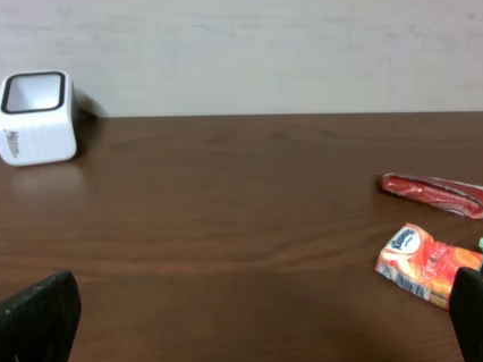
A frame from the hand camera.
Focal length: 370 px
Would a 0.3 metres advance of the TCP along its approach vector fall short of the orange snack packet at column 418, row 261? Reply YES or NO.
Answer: NO.
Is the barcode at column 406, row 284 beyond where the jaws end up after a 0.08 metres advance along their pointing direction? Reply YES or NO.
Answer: YES.
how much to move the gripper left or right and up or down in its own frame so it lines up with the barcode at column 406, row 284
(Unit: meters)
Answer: 0.121 metres right / 0.143 metres down.
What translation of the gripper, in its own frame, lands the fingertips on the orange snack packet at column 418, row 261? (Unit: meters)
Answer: 0.131 metres right / 0.126 metres down / 0.176 metres forward.
